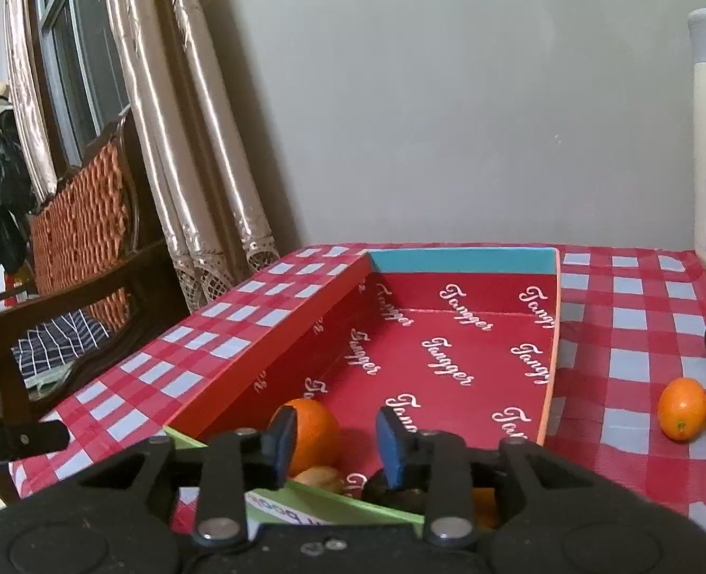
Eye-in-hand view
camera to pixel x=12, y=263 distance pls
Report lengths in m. The depth is 1.545 metres.
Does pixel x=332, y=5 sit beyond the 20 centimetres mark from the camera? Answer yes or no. yes
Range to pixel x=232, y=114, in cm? 59.9 centimetres or so.
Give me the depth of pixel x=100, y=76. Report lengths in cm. Its depth is about 110.7 centimetres.
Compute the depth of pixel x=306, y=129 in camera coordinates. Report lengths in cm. Somewhere near 59.8 centimetres.
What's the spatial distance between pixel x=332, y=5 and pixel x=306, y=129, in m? Somewhere around 0.212 metres.
